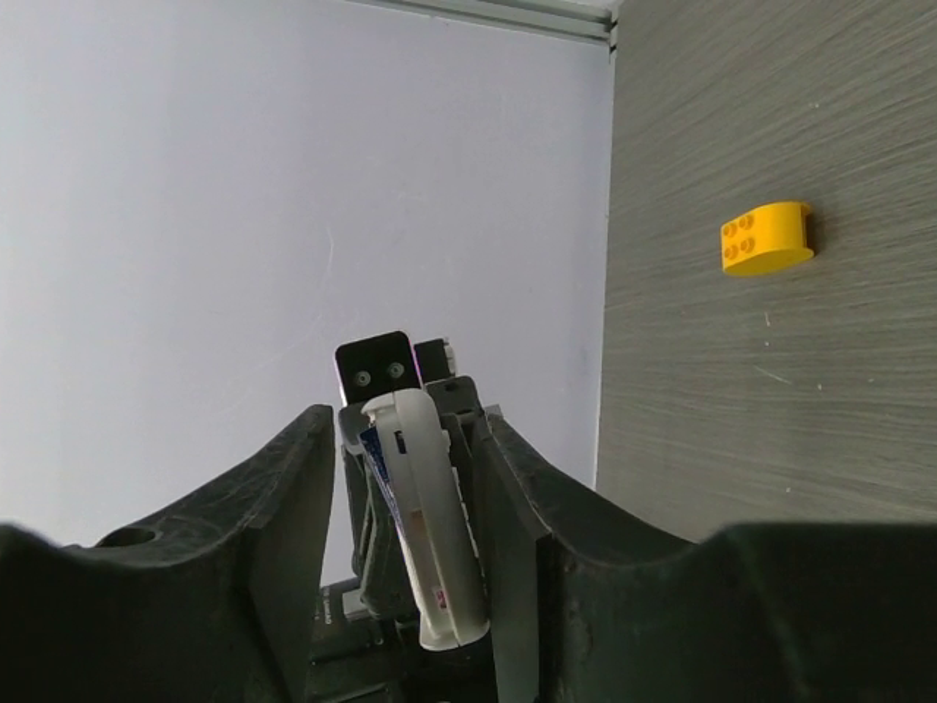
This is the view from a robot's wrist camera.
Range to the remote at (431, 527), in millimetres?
125 millimetres
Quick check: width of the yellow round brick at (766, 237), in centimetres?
5.4 centimetres
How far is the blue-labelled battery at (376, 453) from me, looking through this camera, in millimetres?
133 millimetres
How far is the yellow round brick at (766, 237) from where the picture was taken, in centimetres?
40.5 centimetres
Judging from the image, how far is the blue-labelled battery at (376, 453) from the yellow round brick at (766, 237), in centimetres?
37.2 centimetres
